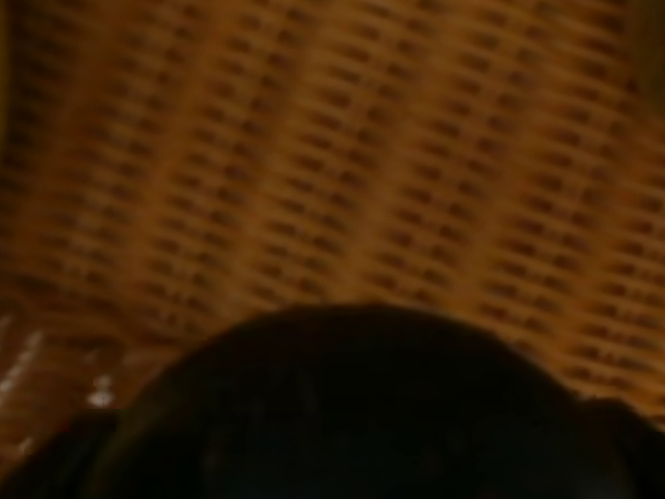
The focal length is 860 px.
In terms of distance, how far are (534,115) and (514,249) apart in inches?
1.26

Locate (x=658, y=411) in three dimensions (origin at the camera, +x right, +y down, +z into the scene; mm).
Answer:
(79, 39, 214)

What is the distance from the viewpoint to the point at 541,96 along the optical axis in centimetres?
20.2

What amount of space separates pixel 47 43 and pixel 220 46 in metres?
0.039

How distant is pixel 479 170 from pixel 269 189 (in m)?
0.050

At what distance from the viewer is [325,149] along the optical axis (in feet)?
0.659

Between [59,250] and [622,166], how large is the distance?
0.440ft

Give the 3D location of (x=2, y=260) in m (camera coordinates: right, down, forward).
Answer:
(-0.077, 0.003, 0.200)

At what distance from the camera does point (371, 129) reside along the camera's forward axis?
0.201 meters

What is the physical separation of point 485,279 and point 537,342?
20mm

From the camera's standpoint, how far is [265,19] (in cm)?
19.6

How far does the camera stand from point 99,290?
0.203 m

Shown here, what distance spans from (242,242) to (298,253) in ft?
0.044

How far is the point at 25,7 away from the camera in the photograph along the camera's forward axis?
0.631 ft

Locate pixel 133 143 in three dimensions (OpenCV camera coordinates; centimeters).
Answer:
(-4.6, -2.4, 19.8)

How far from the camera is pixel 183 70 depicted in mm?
196

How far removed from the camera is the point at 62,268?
0.661 ft

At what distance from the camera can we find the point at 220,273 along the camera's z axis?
0.204 m
